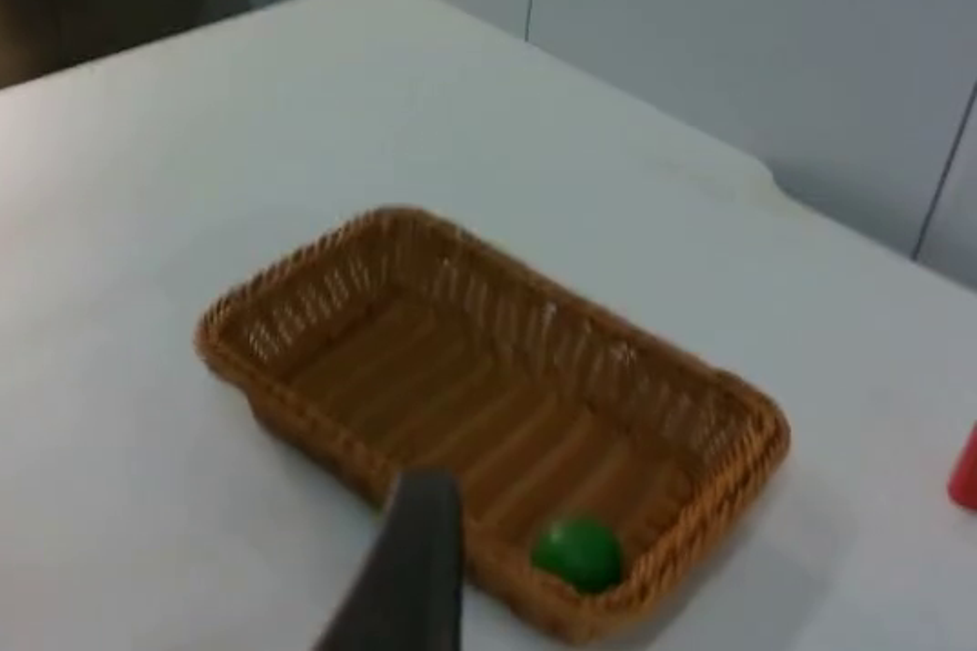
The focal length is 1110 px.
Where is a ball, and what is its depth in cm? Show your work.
Position in the image: (576, 551)
Edge pixels: (545, 532), (622, 575)
Apparent span = √((622 − 545)² + (575 − 532)²) = 88 px
True span ≈ 3.9 cm
Distance = focal length × true span ÷ apparent span = 1110 × 3.9 ÷ 88 = 49.2 cm
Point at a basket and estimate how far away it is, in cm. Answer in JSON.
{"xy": [359, 232], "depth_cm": 70.3}
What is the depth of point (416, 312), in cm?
72.1
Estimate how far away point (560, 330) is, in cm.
65.7
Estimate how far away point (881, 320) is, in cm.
74.0
